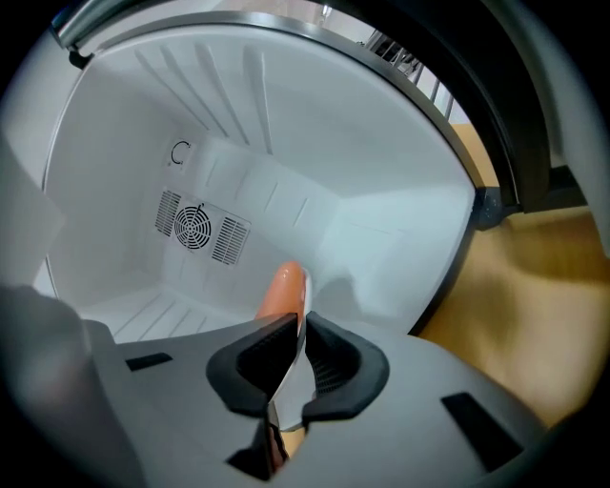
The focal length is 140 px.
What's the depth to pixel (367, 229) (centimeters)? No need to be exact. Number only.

17

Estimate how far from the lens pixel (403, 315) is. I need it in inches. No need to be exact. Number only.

4

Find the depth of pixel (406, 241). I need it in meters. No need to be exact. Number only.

0.11

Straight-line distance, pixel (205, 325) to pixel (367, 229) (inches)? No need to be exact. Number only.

14

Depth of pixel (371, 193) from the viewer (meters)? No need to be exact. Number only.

0.18

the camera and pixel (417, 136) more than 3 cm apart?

Yes.

